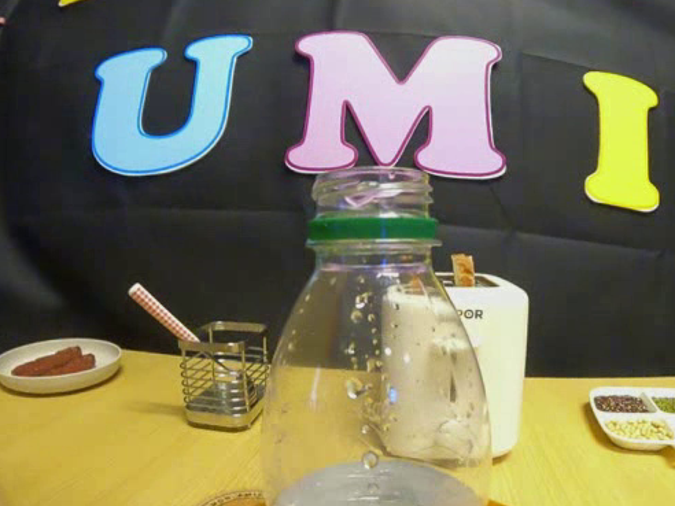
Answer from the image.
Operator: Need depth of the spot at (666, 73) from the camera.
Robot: 0.619 meters
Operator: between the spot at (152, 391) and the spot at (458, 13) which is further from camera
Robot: the spot at (458, 13)
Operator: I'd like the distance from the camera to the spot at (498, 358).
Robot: 0.311 meters
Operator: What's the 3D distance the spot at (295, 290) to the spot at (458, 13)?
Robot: 0.622 meters
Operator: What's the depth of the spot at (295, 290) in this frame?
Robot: 0.689 meters
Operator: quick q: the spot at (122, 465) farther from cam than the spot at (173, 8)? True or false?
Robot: false
